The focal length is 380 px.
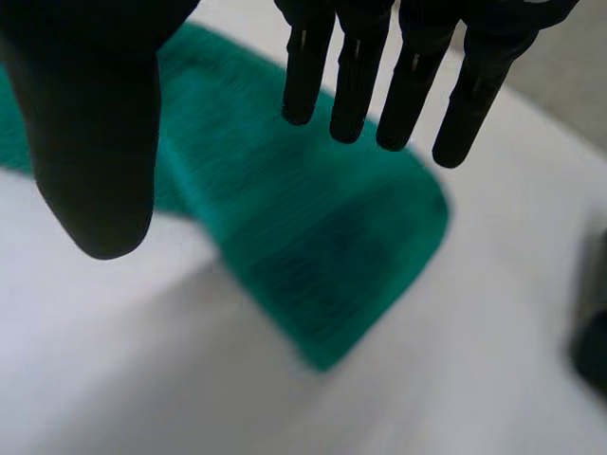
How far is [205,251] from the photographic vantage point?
292 millimetres

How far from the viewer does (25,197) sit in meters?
0.27

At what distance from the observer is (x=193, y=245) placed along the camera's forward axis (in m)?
0.29

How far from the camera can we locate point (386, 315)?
31.2cm

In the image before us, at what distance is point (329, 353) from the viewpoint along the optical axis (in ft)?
0.93

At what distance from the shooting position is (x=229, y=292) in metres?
0.28

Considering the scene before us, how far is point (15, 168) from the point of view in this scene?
278 millimetres

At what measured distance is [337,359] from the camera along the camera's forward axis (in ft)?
0.93

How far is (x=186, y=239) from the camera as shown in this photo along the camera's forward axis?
29.2 cm
